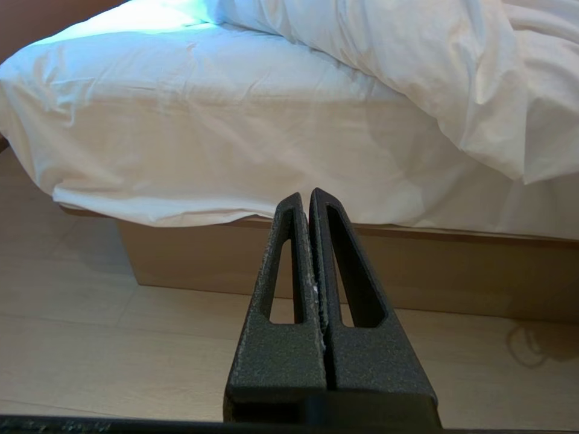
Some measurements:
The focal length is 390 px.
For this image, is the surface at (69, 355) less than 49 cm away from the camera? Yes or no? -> no
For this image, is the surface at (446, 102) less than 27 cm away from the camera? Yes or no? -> no
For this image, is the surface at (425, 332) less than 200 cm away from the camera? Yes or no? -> yes
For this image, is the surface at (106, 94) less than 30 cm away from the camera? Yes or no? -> no
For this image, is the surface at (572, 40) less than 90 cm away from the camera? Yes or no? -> yes
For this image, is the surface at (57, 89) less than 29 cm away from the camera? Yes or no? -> no
